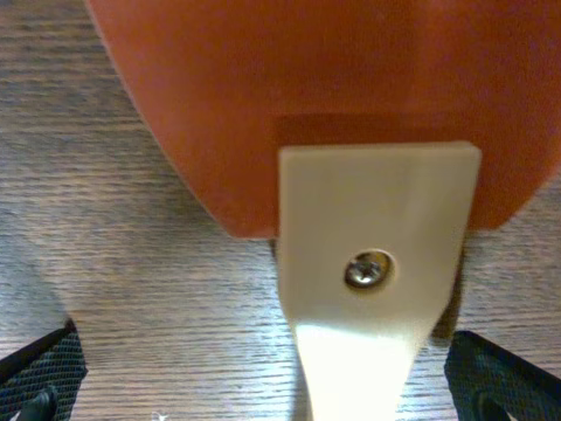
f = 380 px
**Which has the larger depth value, the surface at <444, 267> or the surface at <246, 404>?**
surface at <246, 404>

**Which has the larger depth value, the surface at <181, 329> or the surface at <385, 274>?**
surface at <181, 329>

**Tell me the distance between the surface at <246, 404> and the surface at <395, 214>. [centimetres] Leave out the unit.**
7.3

**Depth of the surface at <15, 185> from the viewer, in centimetres? Leave out the unit.**
7.7

